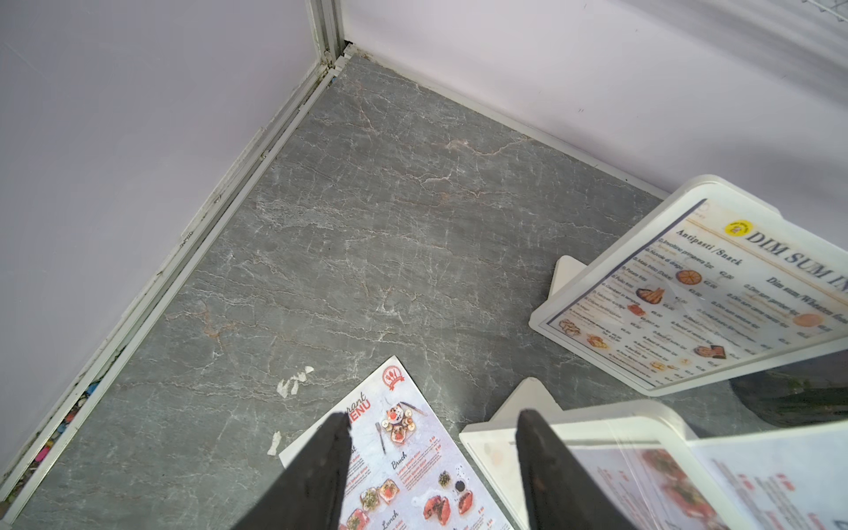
What's the straight-line gap from fingertip to the white menu holder at <713, 297>?
It measures 271 mm.

